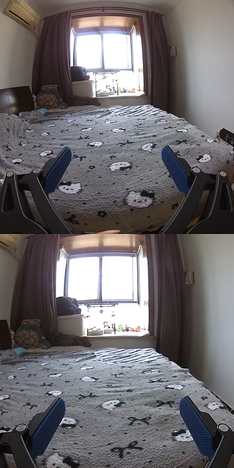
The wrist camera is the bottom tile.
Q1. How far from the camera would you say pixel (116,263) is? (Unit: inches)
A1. 98.9in

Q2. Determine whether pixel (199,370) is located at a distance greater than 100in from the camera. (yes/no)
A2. no

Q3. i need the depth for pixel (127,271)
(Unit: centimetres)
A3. 256.4cm

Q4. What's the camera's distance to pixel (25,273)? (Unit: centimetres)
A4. 167.0cm

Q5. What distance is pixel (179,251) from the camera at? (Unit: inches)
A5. 68.2in

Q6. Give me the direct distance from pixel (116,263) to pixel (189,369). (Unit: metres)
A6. 2.417m

